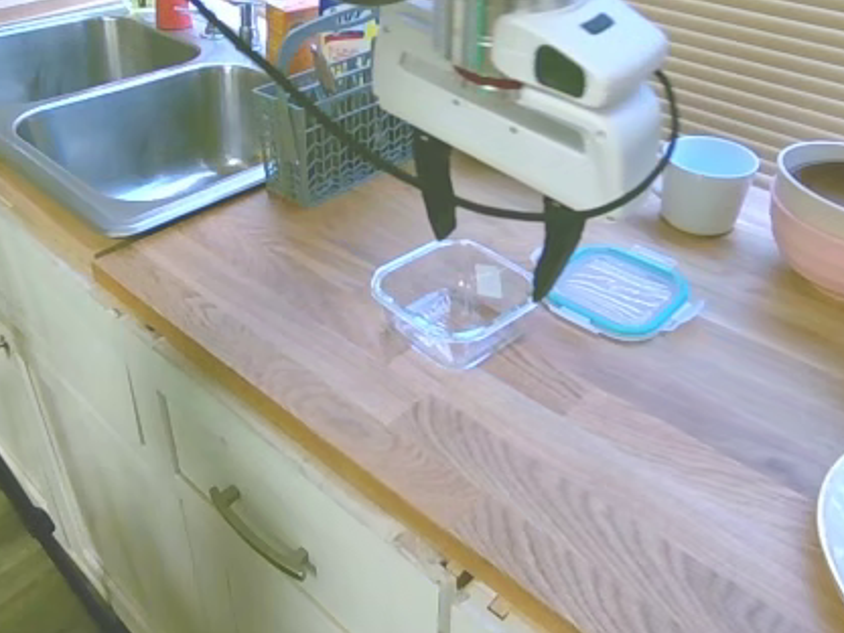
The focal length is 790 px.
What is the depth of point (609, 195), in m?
0.431
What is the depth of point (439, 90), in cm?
49.5
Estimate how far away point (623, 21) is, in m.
0.417
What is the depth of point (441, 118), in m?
0.505
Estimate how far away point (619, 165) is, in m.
0.416
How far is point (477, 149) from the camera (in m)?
0.494
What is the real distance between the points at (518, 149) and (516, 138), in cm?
0.7
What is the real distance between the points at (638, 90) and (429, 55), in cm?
13.4
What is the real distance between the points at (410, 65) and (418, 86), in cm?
1.4
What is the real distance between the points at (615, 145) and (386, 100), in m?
0.183
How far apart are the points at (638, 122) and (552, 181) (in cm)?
6.5
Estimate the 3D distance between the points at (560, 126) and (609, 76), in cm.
5.6
